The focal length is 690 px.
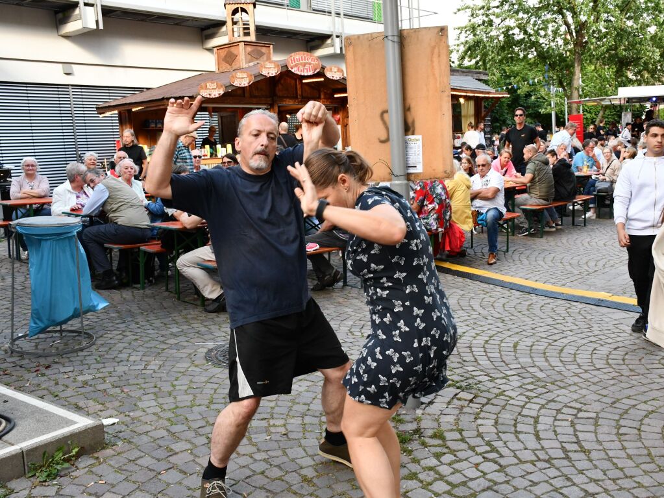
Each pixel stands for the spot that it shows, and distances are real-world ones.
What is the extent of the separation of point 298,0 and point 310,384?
2129cm

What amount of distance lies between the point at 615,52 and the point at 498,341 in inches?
1207

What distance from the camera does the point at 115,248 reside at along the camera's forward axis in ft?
27.6

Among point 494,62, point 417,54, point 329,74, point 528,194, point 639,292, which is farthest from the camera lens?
point 494,62

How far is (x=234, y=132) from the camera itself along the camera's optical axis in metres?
20.2

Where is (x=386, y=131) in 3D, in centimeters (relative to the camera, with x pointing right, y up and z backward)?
(42, 91, -532)

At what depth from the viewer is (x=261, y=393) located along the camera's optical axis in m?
3.35

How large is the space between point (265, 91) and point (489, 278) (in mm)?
11471

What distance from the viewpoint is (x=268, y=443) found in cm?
414

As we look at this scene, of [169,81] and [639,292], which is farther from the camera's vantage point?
[169,81]

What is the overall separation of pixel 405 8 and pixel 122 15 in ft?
38.4

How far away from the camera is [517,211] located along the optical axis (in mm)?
12430

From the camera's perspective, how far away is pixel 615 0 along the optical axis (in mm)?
31500

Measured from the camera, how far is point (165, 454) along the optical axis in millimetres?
4008

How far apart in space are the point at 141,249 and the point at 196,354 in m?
2.79

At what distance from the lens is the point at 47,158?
61.0ft

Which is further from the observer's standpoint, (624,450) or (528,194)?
(528,194)

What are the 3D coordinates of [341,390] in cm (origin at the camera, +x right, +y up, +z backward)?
(5, -76, -369)

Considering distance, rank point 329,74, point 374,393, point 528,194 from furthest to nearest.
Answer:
point 329,74 > point 528,194 > point 374,393

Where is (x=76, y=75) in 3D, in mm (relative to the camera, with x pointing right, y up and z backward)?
(-7025, 4760, -18969)

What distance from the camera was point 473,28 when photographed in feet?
110

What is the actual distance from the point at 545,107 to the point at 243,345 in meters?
38.9

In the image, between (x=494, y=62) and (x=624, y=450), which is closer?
(x=624, y=450)
